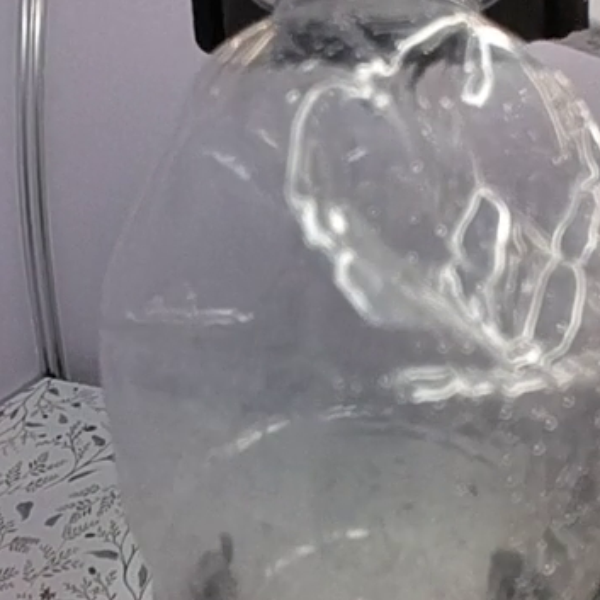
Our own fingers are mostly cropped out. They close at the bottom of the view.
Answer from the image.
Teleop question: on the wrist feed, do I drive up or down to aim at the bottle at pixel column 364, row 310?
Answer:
up
